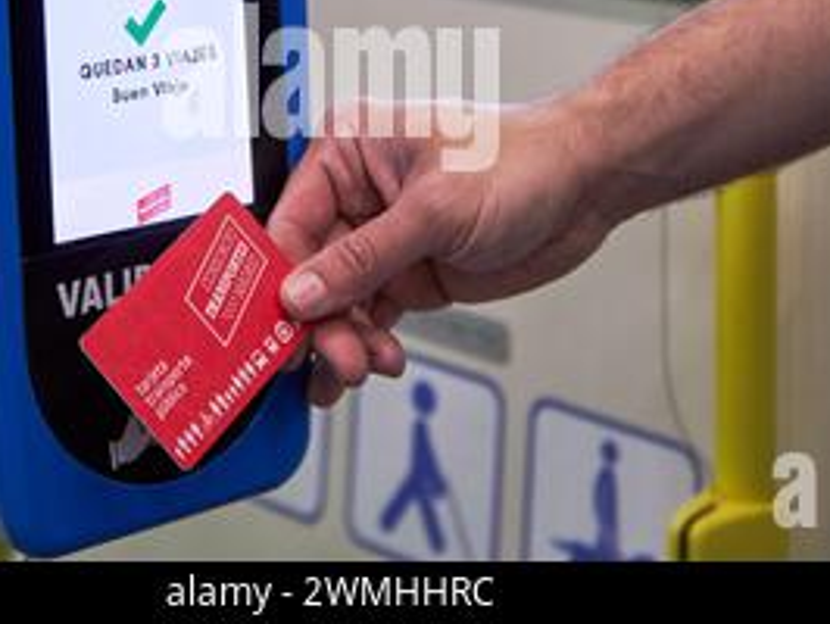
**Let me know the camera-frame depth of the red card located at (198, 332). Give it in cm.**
Around 127 cm.

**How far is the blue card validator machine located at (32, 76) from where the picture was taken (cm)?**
121 cm from the camera.

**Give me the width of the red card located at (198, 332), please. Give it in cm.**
About 6 cm, judging by the image.

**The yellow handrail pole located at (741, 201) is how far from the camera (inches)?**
68 in.

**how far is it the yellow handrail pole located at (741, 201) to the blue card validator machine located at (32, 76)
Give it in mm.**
I get 599 mm.

